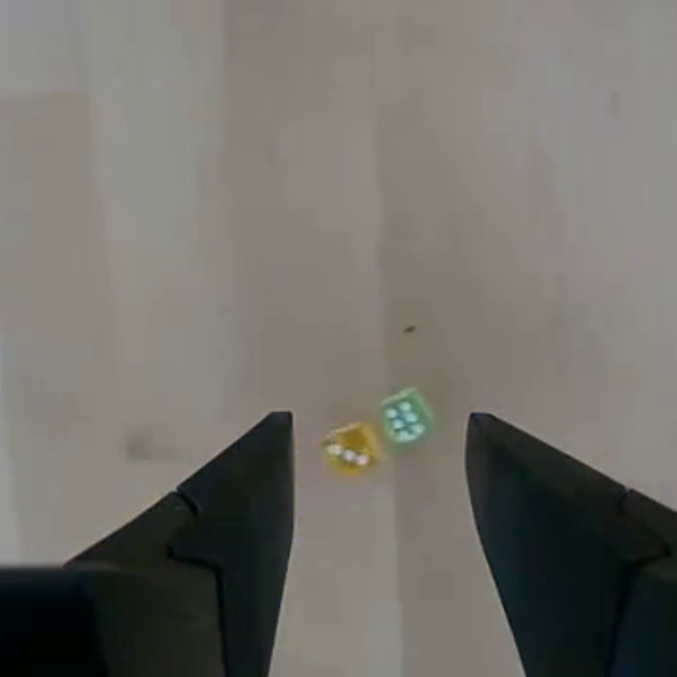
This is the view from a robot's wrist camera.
Quick check: the small orange die @ (352, 444) wider than 0.009 metres? Yes
Guess how far the small orange die @ (352, 444) is from the lens. Round it. Close to 0.21 metres.
